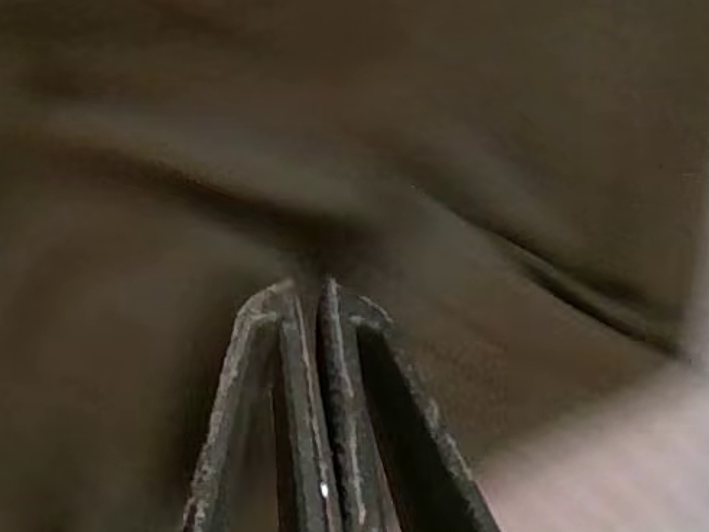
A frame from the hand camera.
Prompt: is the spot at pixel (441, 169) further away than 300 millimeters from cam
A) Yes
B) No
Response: B

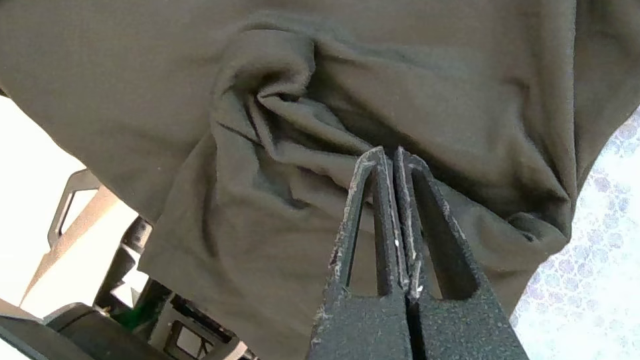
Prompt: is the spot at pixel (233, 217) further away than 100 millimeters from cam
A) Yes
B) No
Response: A

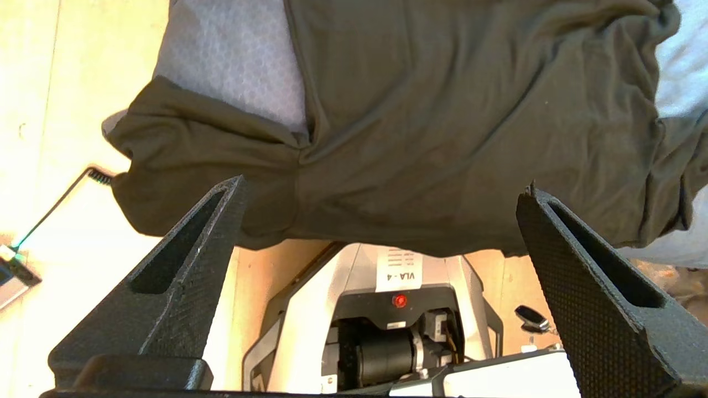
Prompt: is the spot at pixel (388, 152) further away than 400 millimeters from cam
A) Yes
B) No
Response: B

